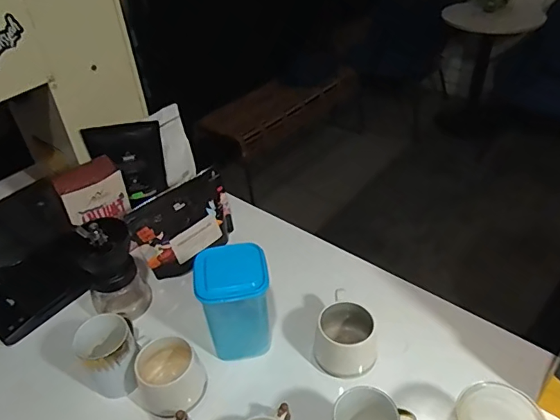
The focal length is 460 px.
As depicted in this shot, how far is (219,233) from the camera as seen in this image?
86.0 cm

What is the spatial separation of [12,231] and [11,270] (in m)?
0.089

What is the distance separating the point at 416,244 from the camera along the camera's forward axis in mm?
2139

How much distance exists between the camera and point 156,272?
0.811 metres

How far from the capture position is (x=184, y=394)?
65.9cm

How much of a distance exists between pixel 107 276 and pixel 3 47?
14.77 inches

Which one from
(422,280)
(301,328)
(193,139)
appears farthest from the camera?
(193,139)

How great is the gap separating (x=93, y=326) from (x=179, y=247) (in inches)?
8.56

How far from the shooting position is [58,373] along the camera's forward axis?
707 mm

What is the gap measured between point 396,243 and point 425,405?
5.246 feet

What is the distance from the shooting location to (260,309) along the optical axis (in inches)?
26.54

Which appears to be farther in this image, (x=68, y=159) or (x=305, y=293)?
(x=68, y=159)

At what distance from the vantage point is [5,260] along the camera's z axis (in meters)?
0.845

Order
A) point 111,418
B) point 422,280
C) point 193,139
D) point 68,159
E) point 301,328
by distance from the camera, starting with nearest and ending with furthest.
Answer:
point 111,418, point 301,328, point 68,159, point 422,280, point 193,139

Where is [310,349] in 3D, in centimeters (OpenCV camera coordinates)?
(4.5, 21.0, 69.5)

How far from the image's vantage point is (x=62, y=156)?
104.7cm

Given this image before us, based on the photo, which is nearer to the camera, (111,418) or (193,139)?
(111,418)

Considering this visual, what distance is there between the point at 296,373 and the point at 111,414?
261 millimetres

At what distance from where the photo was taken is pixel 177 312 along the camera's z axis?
2.985 ft

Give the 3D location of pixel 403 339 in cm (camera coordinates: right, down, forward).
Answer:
(18.5, 19.4, 69.2)

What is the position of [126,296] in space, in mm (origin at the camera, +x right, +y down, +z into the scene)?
(-263, 148, 791)

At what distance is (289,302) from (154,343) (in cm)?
22.1

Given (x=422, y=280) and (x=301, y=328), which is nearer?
(x=301, y=328)
